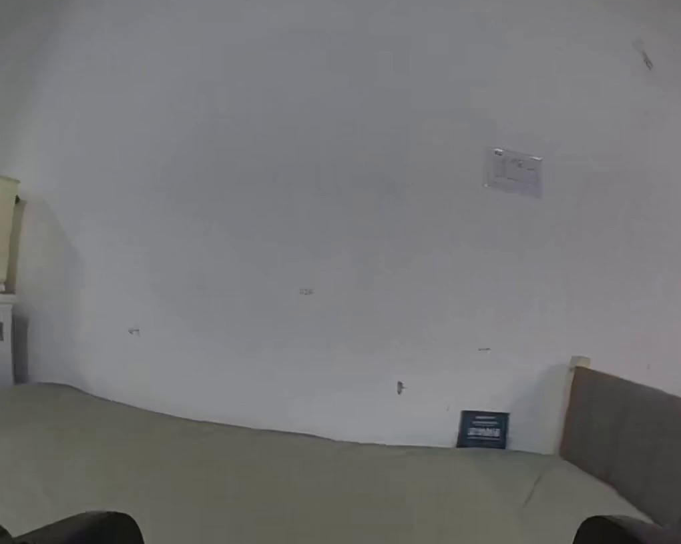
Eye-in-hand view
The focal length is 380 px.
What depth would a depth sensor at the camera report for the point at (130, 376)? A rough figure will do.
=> 4 ft.
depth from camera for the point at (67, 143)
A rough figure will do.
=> 5 ft.
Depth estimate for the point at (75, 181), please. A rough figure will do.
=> 4 ft.
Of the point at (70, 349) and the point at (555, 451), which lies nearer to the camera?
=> The point at (555, 451).
